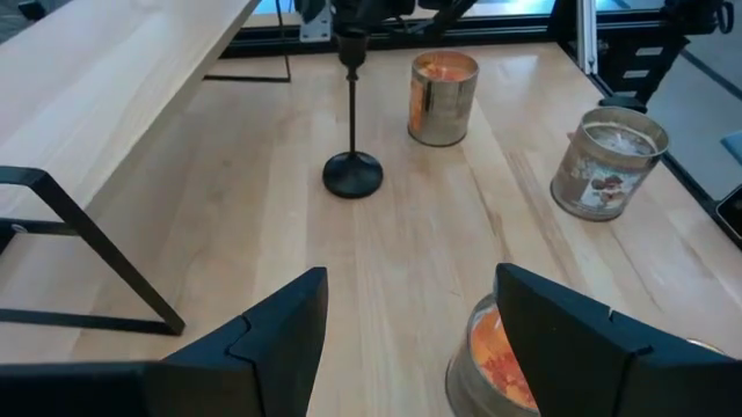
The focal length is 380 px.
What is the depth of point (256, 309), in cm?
7.7
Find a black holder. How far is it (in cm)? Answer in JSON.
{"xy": [354, 172], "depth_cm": 41.8}
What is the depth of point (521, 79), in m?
0.569
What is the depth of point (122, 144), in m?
0.245
